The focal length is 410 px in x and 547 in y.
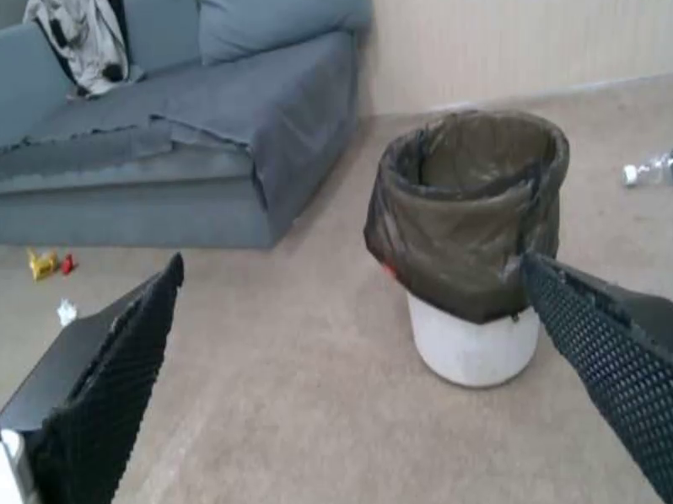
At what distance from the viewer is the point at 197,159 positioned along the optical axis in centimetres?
100.1

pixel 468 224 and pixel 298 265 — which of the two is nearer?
pixel 468 224

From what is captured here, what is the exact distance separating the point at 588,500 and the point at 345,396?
335 millimetres

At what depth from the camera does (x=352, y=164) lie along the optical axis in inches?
54.82

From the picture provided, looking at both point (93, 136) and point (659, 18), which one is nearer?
point (93, 136)

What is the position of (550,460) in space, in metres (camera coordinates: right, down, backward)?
(0.269, 0.198, -0.531)

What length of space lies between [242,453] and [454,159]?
49.2 centimetres

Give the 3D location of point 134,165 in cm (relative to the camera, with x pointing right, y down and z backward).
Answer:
(-55.4, -17.7, -110.0)

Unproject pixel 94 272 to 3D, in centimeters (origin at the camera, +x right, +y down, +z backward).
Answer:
(-75.1, 4.8, -123.3)

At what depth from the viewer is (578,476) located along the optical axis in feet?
1.675

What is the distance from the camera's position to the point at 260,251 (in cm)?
109.0

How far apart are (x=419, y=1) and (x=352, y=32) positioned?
0.248m

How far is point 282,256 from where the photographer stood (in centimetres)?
104.3

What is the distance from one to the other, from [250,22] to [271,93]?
0.547m

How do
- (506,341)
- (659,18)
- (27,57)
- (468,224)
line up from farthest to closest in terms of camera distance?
(27,57) → (659,18) → (506,341) → (468,224)

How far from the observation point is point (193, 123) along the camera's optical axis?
96.3cm

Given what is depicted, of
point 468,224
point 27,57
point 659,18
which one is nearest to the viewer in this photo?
point 468,224

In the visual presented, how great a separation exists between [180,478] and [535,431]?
1.692 ft

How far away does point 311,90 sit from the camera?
1.178m

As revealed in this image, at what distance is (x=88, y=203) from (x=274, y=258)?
69.1 centimetres

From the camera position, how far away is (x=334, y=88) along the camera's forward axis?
52.04 inches

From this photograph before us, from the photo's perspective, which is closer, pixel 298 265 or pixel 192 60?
pixel 298 265

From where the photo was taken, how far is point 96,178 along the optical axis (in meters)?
1.178
